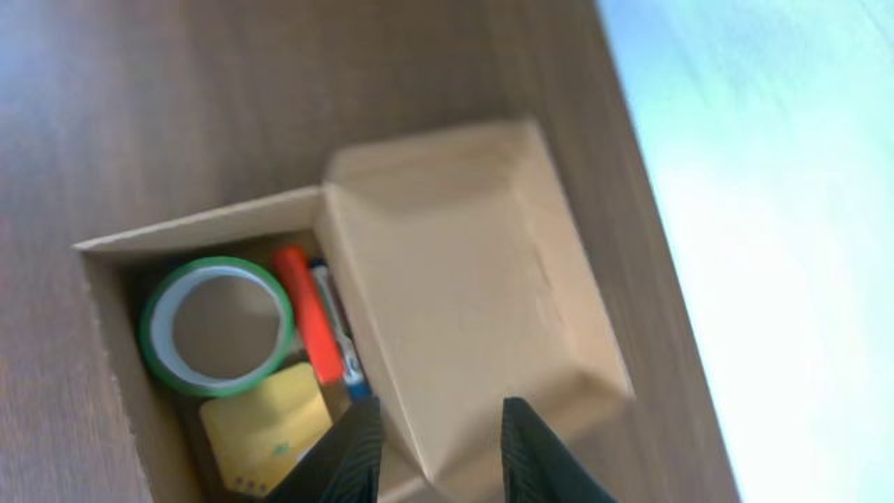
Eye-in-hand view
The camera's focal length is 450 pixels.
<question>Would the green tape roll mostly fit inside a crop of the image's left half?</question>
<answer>yes</answer>
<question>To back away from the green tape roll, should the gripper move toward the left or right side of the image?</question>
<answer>right</answer>
